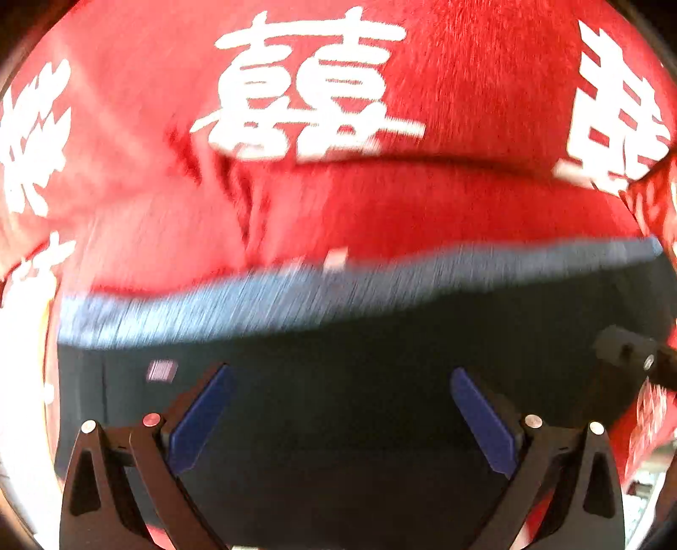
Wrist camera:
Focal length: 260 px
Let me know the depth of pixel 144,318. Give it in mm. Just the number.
150
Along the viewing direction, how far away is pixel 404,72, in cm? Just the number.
12.6
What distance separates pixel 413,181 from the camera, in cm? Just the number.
20.2
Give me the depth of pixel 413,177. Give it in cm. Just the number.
20.4
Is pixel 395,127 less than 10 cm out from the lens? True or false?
false
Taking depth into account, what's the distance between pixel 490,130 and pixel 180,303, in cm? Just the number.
25.8
